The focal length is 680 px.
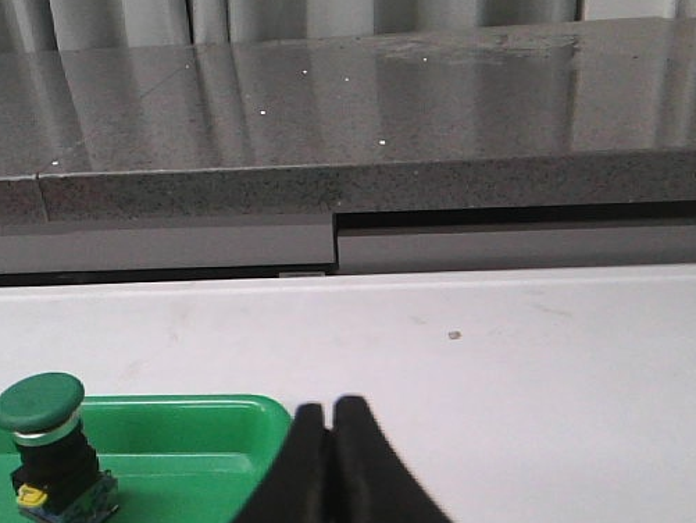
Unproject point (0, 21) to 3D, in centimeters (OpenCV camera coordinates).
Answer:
(-52.0, -35.9, 101.9)

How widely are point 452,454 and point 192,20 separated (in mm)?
847

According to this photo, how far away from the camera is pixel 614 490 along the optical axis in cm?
34.5

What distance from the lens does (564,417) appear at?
1.294 feet

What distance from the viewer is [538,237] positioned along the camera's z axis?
0.547 metres

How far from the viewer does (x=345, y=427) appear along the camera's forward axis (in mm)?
100

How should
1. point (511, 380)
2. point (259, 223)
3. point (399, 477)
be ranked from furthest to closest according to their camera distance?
point (259, 223)
point (511, 380)
point (399, 477)

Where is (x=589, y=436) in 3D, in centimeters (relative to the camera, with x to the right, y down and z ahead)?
(13.2, 9.5, 38.1)

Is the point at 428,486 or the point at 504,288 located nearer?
the point at 428,486

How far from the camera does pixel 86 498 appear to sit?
12.60 inches

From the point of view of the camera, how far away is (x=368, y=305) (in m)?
0.515

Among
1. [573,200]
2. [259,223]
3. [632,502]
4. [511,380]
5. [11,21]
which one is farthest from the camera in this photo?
[11,21]

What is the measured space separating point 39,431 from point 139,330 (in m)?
0.208

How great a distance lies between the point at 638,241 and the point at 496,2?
61.9 centimetres

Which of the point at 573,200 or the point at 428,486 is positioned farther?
the point at 573,200

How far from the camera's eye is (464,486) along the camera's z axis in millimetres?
351

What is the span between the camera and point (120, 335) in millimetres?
494

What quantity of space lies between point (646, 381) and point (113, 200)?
39.4 cm

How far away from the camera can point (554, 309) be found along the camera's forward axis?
0.498m

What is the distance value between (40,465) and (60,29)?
85.8 centimetres

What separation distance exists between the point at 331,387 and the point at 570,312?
185 millimetres

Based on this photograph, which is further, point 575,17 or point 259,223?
point 575,17

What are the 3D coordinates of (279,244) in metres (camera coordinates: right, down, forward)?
(-0.056, -0.014, 0.557)
